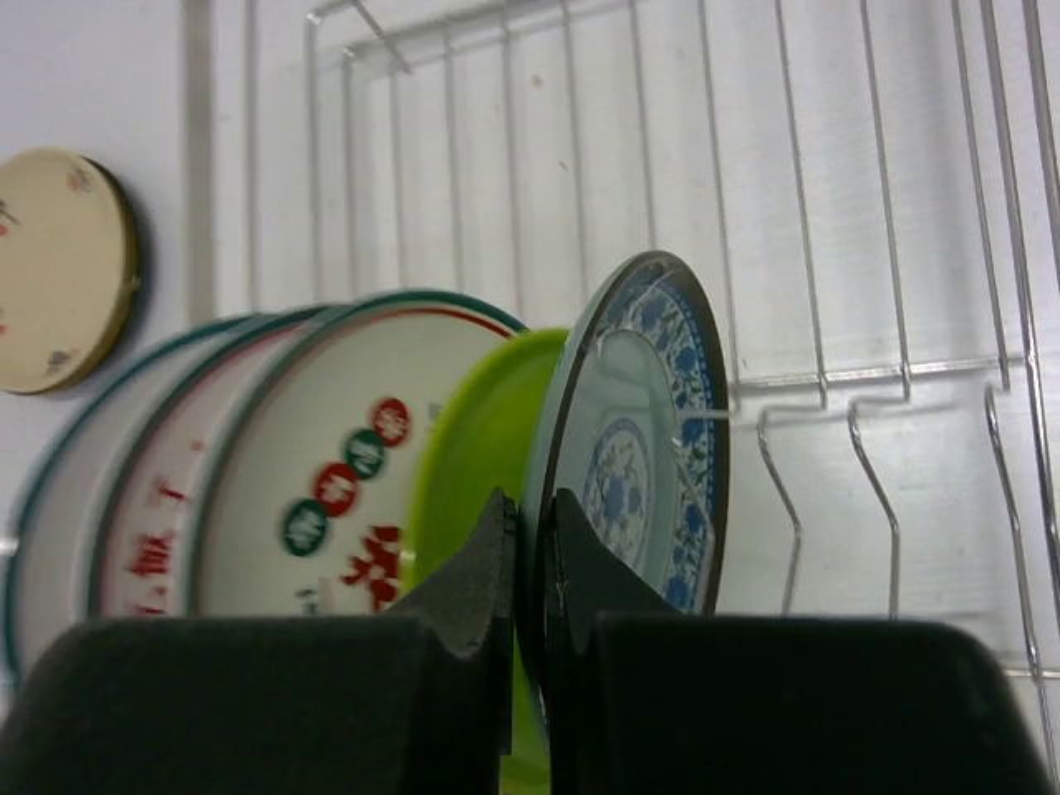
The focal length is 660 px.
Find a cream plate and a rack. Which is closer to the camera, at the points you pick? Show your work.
Cream plate: pixel (68, 249), depth ≈ 40.9 cm
Rack: pixel (848, 169), depth ≈ 26.9 cm
Depths: 26.9 < 40.9
Closer: rack
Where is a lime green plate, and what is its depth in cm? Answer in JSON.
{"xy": [476, 454], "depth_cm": 18.4}
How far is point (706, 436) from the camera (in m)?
0.222
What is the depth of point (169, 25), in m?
0.410
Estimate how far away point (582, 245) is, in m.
0.308
